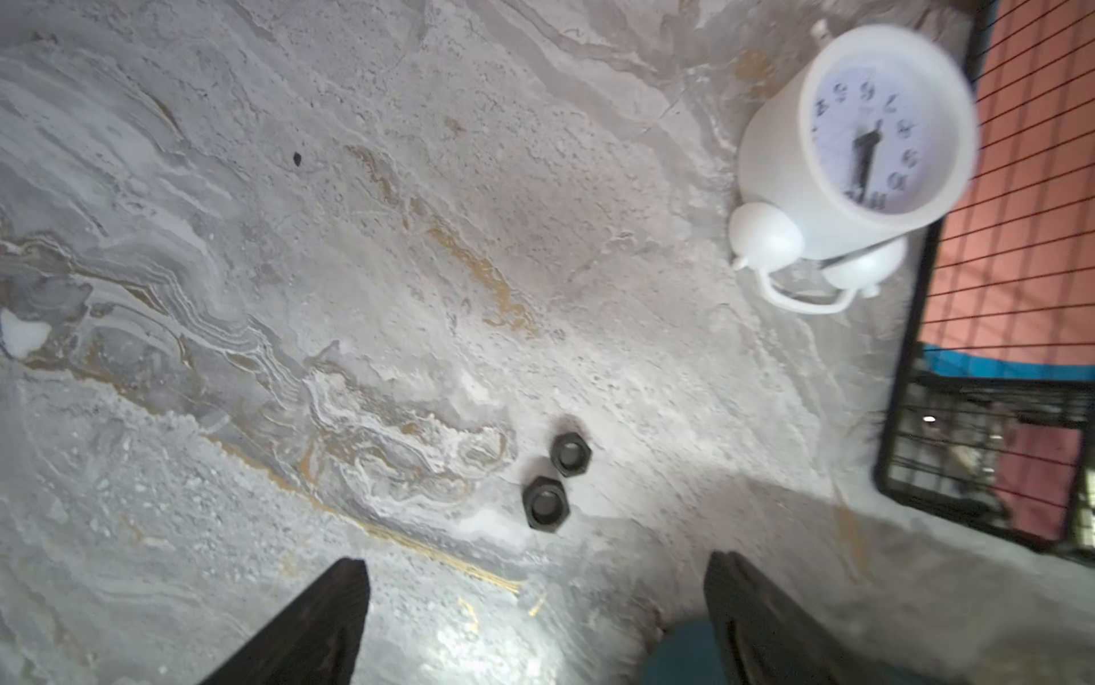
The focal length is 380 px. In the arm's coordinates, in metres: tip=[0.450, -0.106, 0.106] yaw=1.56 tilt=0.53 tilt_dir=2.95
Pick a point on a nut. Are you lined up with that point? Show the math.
Nut: at (545, 495)
Going straight down, the gripper lands at: (517, 471)
Gap right in the picture ≈ 0.012 m
Gap up in the picture ≈ -0.010 m
Picture right, in the arm's axes = (cos(yaw), sin(yaw)) = (cos(1.56), sin(1.56)) = (0.011, 1.000)
Picture up, in the arm's axes = (-sin(yaw), cos(yaw)) = (-1.000, 0.011)
Move = gap right · picture right + gap up · picture up = 0.012 · (0.011, 1.000) + (-0.010) · (-1.000, 0.011) = (0.010, 0.012) m
New position = tip + move = (0.450, -0.106) + (0.010, 0.012) = (0.460, -0.094) m
Distance to move = √(0.010² + 0.012²) = 0.016 m
Lined up (within 0.02 m)? 0.016 < 0.02, so yes
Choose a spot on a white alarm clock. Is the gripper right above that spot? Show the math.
White alarm clock: at (857, 153)
Going straight down, the gripper lands at: (517, 471)
Gap right in the picture ≈ 0.154 m
Gap up in the picture ≈ 0.139 m
Picture right, in the arm's axes = (cos(yaw), sin(yaw)) = (cos(1.56), sin(1.56)) = (0.011, 1.000)
Picture up, in the arm's axes = (-sin(yaw), cos(yaw)) = (-1.000, 0.011)
Move = gap right · picture right + gap up · picture up = 0.154 · (0.011, 1.000) + 0.139 · (-1.000, 0.011) = (-0.137, 0.156) m
New position = tip + move = (0.450, -0.106) + (-0.137, 0.156) = (0.313, 0.050) m
Distance to move = √((-0.137)² + 0.156²) = 0.208 m
Lined up (within 0.02 m)? 0.208 ≥ 0.02, so no
